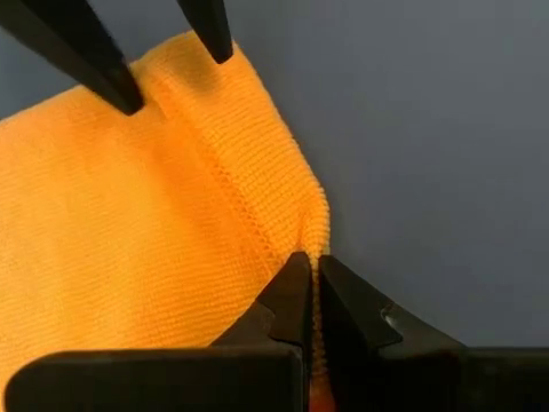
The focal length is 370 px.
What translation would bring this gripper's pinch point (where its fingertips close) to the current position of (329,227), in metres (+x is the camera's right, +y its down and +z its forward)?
(0.007, -0.013, 0.016)

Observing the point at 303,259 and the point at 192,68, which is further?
the point at 192,68

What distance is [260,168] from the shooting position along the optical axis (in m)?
0.128

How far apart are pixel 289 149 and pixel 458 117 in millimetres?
58

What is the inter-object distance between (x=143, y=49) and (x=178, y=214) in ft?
0.259

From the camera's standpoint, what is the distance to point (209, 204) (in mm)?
132

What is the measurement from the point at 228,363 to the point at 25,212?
151 millimetres

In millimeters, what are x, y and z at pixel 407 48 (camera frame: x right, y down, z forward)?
(48, -57, 134)

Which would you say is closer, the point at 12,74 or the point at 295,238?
the point at 295,238

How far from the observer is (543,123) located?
0.117 metres

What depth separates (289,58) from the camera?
144 mm

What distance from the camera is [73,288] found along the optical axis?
0.140m

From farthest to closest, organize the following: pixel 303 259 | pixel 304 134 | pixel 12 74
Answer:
pixel 12 74, pixel 304 134, pixel 303 259

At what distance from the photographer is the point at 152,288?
13.1cm

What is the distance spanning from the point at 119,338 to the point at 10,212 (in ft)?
0.239

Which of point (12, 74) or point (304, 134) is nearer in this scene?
point (304, 134)

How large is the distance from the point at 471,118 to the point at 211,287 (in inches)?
4.13

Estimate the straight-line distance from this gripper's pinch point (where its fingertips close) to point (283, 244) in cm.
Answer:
1.5

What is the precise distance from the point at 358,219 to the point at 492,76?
6.7 centimetres

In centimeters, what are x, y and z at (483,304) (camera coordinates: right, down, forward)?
(6.3, 3.0, 11.0)

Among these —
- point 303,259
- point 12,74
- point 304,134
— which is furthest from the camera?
point 12,74

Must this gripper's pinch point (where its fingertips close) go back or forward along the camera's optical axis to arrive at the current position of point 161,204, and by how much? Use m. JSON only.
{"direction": "forward", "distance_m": 0.030}

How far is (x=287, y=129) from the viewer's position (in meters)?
0.133

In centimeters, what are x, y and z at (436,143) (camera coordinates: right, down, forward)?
(5.4, -2.1, 12.4)

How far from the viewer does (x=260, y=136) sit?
131 millimetres

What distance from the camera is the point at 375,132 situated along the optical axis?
0.129 meters

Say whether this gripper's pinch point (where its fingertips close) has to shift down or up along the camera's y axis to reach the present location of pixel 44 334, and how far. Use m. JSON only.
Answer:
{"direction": "down", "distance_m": 0.028}
